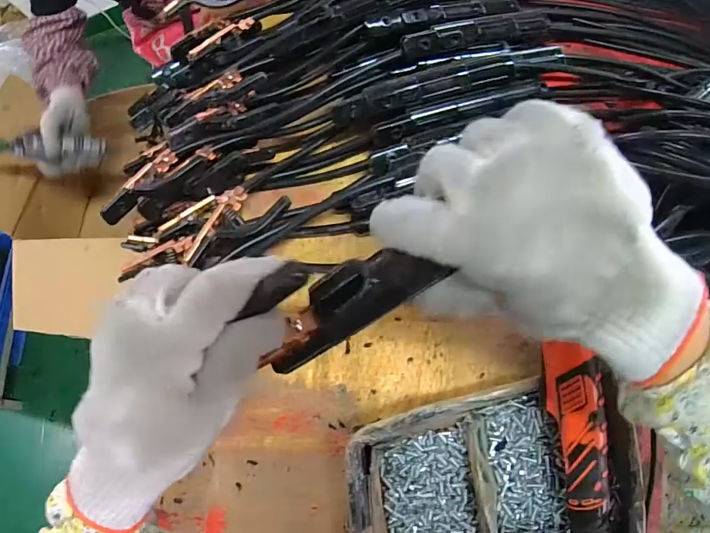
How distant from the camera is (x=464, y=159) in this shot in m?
0.203

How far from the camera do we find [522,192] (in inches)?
7.24

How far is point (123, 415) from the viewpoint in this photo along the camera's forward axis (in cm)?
18.7

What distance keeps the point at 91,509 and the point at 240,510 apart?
0.245 metres

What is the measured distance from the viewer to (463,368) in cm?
43.8

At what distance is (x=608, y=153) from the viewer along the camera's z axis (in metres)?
0.185

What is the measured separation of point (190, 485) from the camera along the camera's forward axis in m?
0.423

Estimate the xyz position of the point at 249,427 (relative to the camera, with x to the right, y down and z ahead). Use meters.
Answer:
(-0.100, 0.156, 0.440)

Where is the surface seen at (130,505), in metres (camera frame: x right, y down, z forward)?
(-0.110, 0.120, 0.199)

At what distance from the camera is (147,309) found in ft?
0.666

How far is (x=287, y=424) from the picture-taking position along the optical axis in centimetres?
43.7

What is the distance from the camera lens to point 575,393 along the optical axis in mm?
325

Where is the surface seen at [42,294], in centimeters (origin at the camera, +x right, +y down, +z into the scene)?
(-50.7, 3.2, 66.3)
